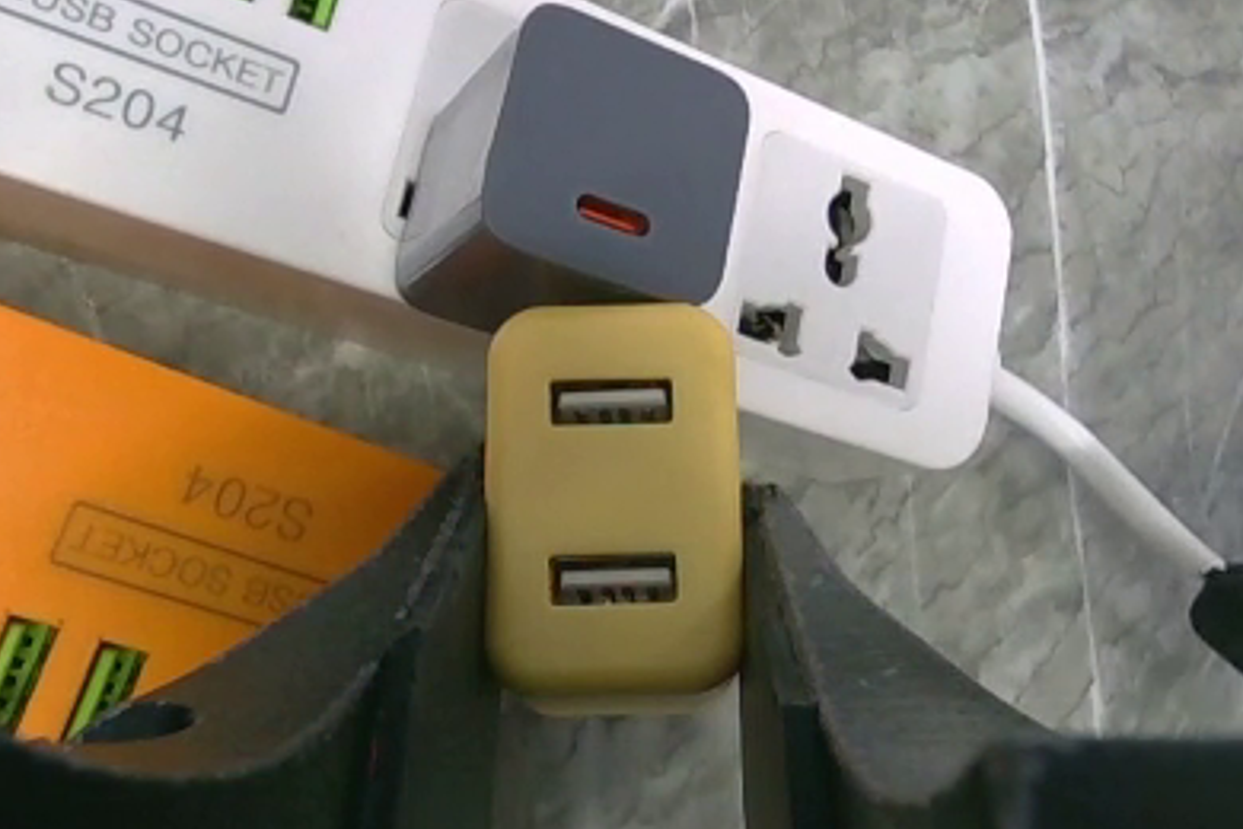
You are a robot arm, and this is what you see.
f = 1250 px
Turn the picture upside down. Is the white power strip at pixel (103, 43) now to the right or left of the black cube adapter? Right
After a quarter turn clockwise of the image, which of the white power strip or the black cube adapter lies closer to the right edge? The white power strip
Turn the photo upside down with a half-turn. Is the black cube adapter then to the right or left of the white power strip? Left
If you rotated this photo by 180 degrees, would the black cube adapter be the lower of the two, compared with the white power strip? No
